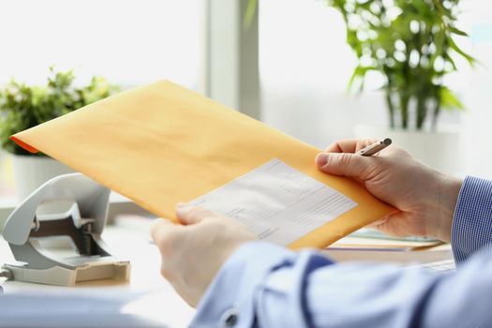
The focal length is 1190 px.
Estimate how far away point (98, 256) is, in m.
1.24
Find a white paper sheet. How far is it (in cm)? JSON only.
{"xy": [277, 201], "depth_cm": 106.4}
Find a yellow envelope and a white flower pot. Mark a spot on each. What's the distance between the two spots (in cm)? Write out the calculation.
Yellow envelope: at (183, 152), depth ≈ 109.6 cm
White flower pot: at (423, 144), depth ≈ 171.5 cm
Difference across the image ≈ 31.4 cm
Depth difference = 171.5 - 109.6 = 61.9 cm
Straight-line distance = √(difference across the image² + depth difference²) = √(31.4² + 61.9²) = 69.4 cm
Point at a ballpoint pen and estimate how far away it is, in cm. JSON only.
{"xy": [375, 147], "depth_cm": 116.9}
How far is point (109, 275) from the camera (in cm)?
120.9
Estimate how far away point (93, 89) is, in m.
1.53
